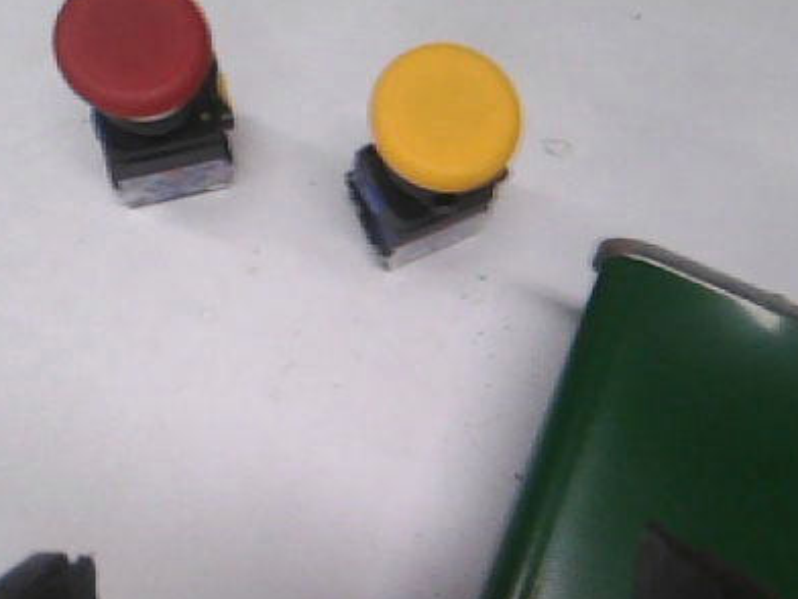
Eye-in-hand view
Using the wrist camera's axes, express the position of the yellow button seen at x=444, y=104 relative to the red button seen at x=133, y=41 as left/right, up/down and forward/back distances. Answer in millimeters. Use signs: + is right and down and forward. (+76, +14, +3)
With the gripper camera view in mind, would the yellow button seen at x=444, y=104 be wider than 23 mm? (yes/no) Yes
